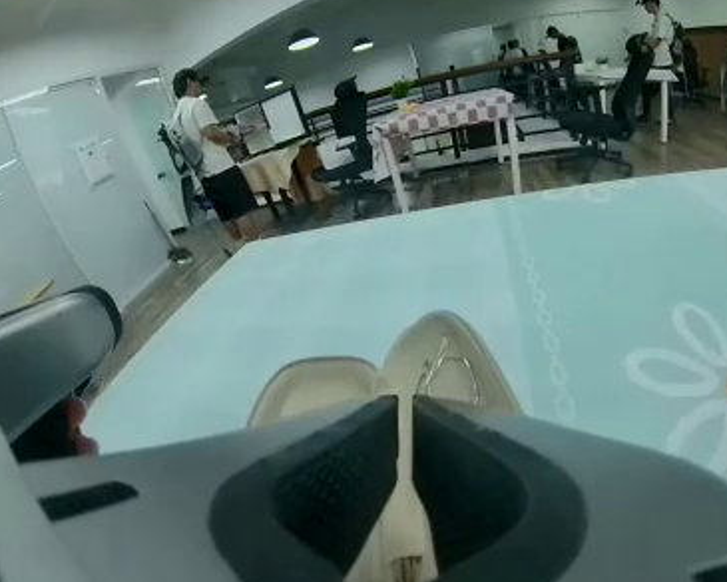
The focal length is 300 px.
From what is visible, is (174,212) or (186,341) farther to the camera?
(174,212)

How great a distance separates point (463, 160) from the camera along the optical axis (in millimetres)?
2706

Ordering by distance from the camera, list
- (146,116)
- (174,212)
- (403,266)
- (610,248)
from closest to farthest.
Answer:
(610,248) → (403,266) → (146,116) → (174,212)

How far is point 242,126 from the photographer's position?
98.42 inches

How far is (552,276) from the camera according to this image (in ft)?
0.80

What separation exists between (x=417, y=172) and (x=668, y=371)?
3.03m

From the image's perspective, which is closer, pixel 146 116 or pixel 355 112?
pixel 355 112

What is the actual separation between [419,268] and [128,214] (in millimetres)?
3629

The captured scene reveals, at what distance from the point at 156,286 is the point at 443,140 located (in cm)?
377.9

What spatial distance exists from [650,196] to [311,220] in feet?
8.94

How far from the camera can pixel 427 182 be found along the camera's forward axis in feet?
8.73

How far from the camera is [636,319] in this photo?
0.17m

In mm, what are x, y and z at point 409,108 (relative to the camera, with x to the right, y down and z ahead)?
(314, -1346, 1952)

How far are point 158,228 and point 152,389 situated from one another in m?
3.56

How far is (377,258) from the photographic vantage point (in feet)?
1.26

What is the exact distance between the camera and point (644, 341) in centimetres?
15.8

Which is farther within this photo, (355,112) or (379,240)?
(355,112)

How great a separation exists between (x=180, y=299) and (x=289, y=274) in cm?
247.9

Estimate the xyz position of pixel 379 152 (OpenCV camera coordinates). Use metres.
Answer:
(0.098, -0.992, 2.009)

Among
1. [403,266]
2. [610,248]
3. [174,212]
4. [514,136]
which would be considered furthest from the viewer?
[174,212]

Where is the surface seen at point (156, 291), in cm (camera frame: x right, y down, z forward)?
(-208.4, 5.2, 278.7)

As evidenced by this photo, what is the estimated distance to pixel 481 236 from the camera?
337 millimetres

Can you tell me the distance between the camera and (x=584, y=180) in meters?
1.71
